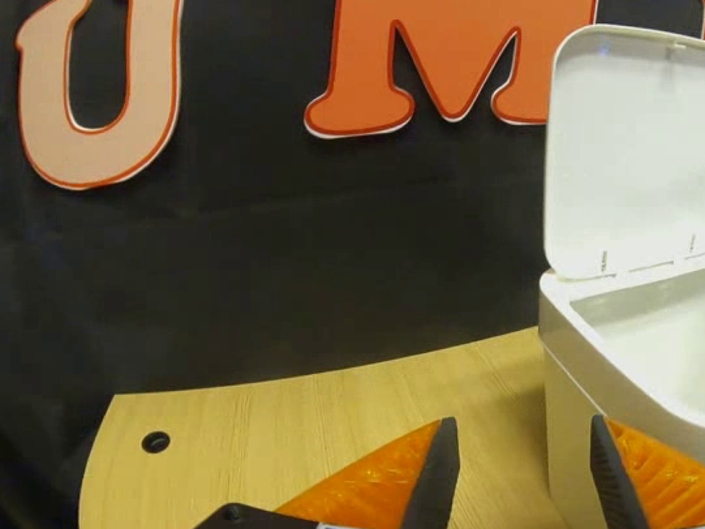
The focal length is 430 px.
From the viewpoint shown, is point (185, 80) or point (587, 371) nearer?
point (587, 371)

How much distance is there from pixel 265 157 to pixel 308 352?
302 mm

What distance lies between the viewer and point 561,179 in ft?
0.74

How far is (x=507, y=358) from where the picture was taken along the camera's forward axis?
22.38 inches

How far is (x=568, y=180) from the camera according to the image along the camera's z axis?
0.23 meters

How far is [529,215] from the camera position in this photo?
491mm

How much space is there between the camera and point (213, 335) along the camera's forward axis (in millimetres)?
542

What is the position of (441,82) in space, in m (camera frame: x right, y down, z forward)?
(0.080, -0.216, 0.395)

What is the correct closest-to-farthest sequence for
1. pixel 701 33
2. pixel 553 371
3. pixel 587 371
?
pixel 587 371, pixel 553 371, pixel 701 33

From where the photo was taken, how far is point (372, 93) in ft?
1.29

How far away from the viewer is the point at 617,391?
156mm

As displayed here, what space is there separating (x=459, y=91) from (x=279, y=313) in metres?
0.37

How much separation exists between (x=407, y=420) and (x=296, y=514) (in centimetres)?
45.6

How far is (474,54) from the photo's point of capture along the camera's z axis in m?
0.38

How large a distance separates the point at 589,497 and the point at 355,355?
1.293ft

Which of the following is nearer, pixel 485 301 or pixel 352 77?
pixel 352 77

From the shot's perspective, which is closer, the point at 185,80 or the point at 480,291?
the point at 185,80

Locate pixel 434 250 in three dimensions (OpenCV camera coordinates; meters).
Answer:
(0.100, -0.019, 0.503)

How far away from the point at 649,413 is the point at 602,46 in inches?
9.14

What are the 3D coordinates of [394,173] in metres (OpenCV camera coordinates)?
(0.042, -0.111, 0.447)

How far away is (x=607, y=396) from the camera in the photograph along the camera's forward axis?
6.53 inches

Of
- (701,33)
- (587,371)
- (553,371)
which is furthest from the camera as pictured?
(701,33)

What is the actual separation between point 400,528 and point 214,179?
41.7 centimetres
